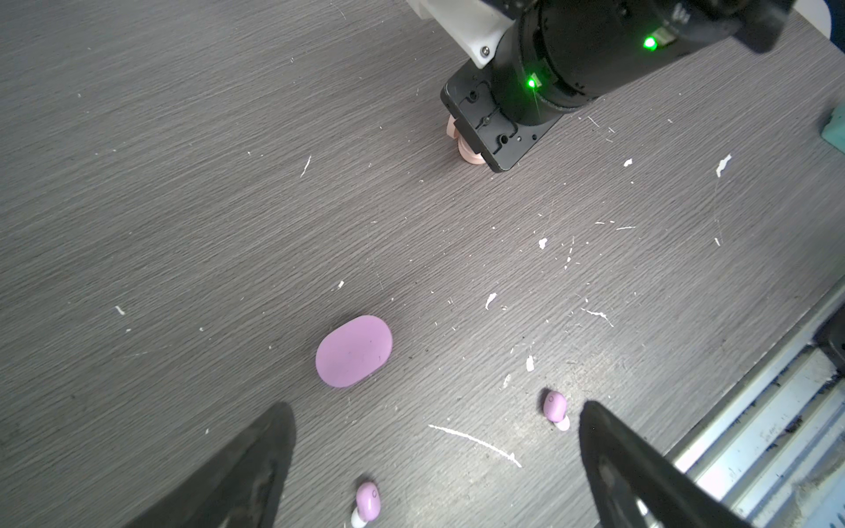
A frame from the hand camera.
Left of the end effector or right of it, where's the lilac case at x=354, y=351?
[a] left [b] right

a

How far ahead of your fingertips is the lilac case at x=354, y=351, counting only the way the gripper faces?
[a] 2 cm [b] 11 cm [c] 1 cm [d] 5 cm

b

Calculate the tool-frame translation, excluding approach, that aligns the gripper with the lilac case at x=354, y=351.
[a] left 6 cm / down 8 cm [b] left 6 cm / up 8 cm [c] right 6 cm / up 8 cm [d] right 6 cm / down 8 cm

a

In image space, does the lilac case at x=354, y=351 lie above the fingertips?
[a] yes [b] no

a

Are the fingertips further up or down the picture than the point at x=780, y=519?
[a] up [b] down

a

